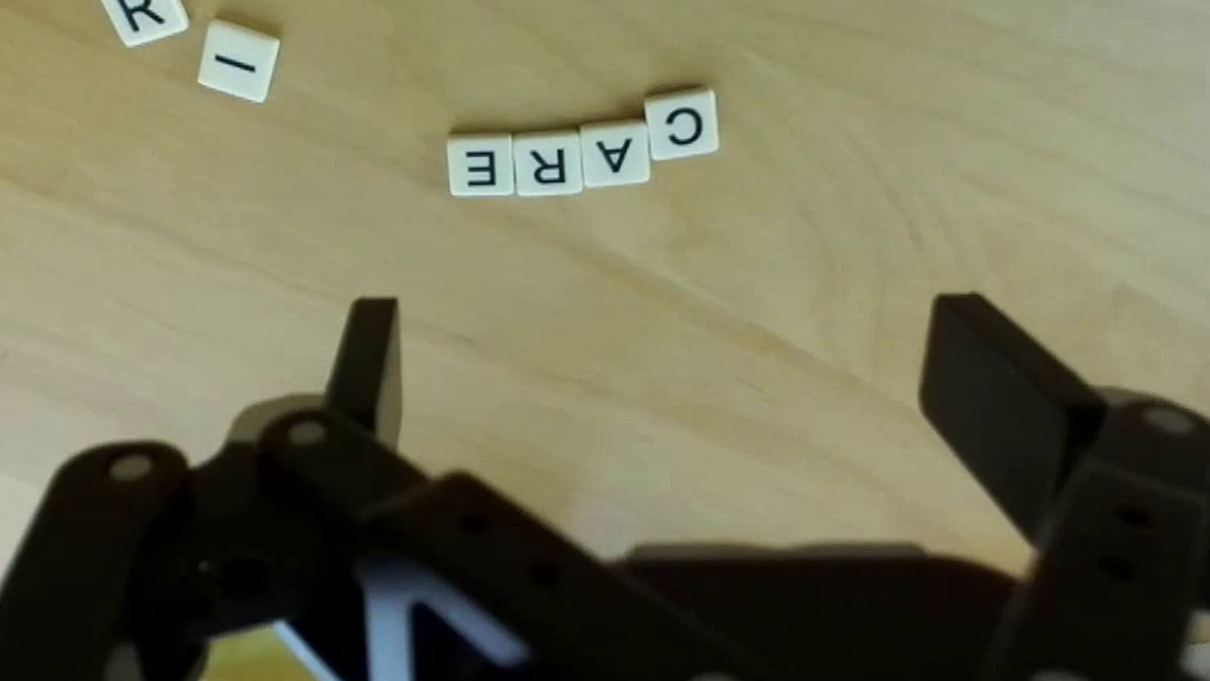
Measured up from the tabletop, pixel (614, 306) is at 0.0 in.
